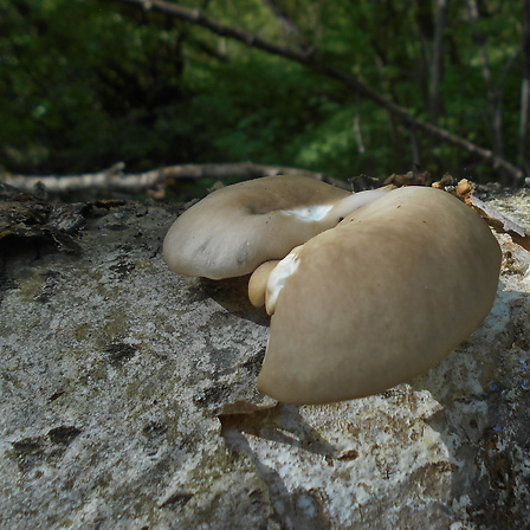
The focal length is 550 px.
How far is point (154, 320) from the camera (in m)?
0.221
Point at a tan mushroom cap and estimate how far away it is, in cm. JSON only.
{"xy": [381, 298], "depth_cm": 16.6}
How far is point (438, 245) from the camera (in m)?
0.177
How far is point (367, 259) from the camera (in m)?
0.171
